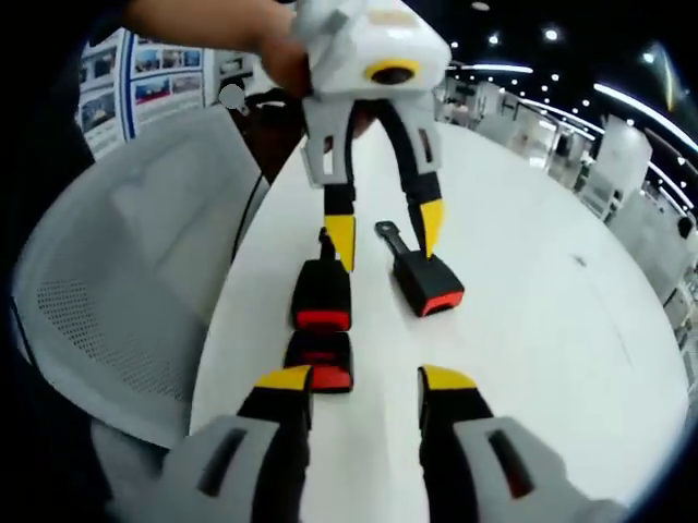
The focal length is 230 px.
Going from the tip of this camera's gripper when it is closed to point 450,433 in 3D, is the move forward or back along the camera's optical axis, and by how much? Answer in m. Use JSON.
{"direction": "back", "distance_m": 0.071}

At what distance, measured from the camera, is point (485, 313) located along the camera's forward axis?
8.56 inches

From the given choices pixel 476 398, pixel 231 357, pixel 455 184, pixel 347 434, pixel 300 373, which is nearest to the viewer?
pixel 476 398

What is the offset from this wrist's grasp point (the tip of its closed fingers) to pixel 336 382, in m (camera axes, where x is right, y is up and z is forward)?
(-0.018, -0.016, 0.016)

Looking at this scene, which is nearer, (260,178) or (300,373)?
(300,373)

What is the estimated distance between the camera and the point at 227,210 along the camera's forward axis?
0.29 m

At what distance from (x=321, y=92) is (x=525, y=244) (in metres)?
0.38

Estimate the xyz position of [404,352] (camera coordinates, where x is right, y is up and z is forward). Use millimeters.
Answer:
(40, -73, 185)

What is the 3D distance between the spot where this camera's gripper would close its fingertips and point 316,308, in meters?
0.07

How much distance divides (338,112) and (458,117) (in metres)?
5.03

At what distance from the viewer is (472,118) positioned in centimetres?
358.9

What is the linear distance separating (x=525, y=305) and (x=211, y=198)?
423mm

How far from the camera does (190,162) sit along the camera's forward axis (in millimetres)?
211

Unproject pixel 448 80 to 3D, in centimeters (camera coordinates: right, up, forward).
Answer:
(202.5, 413.1, 351.2)

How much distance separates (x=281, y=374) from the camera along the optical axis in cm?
9.1

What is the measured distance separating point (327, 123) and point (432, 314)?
0.19 m

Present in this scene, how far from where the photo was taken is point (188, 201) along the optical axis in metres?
0.21

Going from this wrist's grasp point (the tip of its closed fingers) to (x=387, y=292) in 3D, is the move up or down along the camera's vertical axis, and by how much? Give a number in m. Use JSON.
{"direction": "up", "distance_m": 0.036}

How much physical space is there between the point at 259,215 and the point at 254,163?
0.13 metres

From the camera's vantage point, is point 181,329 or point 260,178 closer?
point 181,329

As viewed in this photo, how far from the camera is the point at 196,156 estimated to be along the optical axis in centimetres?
22.3

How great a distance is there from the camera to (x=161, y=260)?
162 millimetres

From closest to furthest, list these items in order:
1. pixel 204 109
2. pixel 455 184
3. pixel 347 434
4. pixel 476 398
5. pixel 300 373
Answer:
pixel 476 398, pixel 300 373, pixel 347 434, pixel 204 109, pixel 455 184

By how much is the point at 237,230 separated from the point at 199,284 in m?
0.12

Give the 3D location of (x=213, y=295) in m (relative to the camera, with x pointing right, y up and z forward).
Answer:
(-0.168, -0.033, 0.232)

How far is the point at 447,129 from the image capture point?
1.21m

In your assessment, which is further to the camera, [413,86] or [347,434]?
[347,434]
